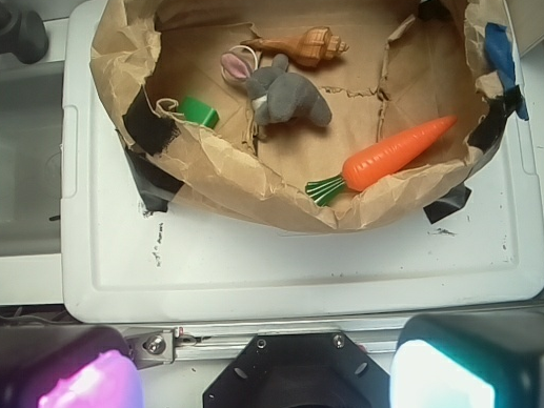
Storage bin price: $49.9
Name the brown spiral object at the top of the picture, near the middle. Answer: A seashell
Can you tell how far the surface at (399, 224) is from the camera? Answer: 29.0 cm.
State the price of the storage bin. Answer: The storage bin costs $49.9.
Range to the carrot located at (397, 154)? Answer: 26.6 cm.
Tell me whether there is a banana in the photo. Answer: No, there is no banana in the photo.
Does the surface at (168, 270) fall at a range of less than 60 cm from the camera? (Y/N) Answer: Y.
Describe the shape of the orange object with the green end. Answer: It is long and tapers to a point at one end.
